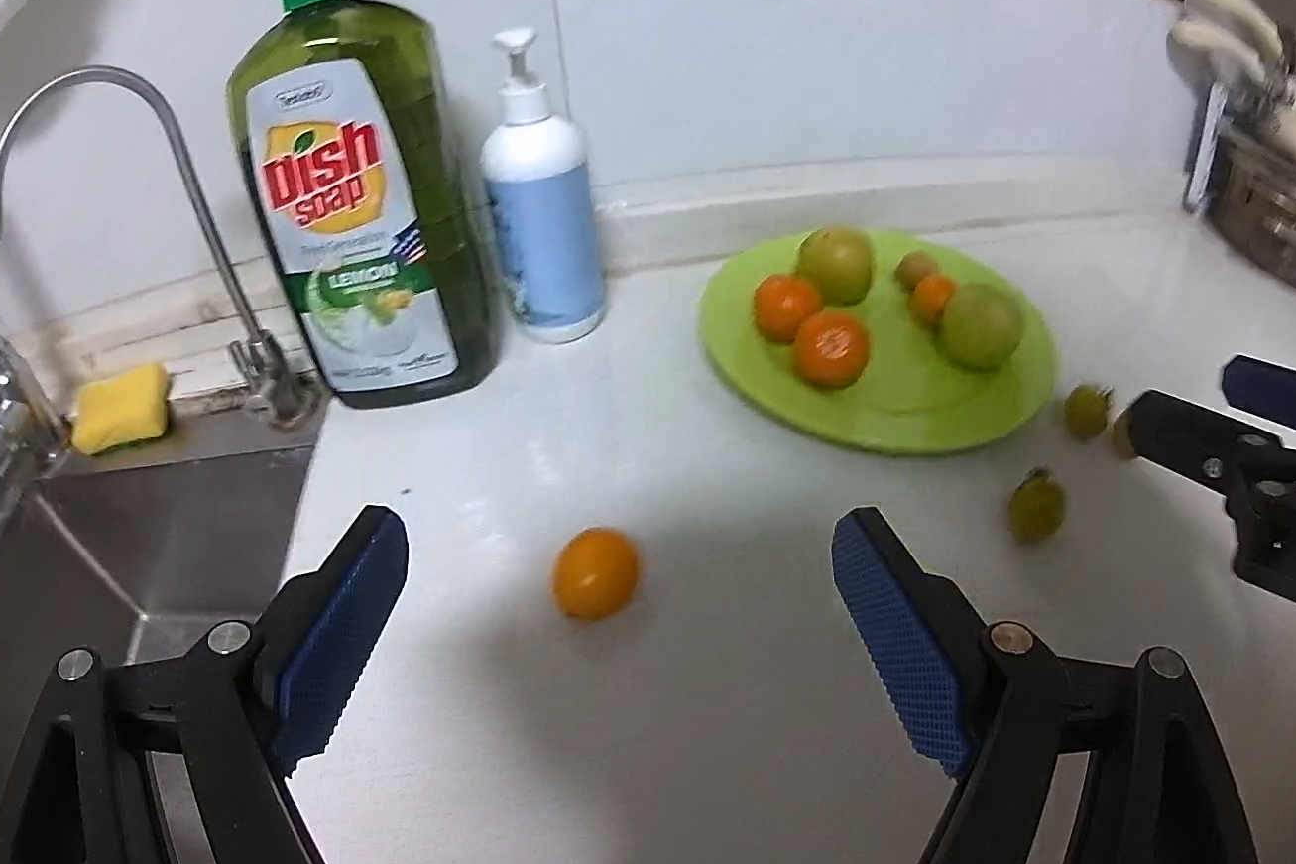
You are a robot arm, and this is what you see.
toward the round orange at x=590, y=582, the camera-relative depth direction for the big yellow-green fruit at x=838, y=255: closer
For the big yellow-green fruit at x=838, y=255 versus the green plate at x=915, y=403 in the camera frame, the vertical direction is up.
The side of the image the green plate at x=915, y=403 must move toward to reach the round orange at x=590, y=582 is the left.
Relative to the big yellow-green fruit at x=838, y=255, the round orange at x=590, y=582 is on the left in the image.
The vertical direction in the picture that takes the green plate at x=915, y=403 to the round orange at x=590, y=582 is down.
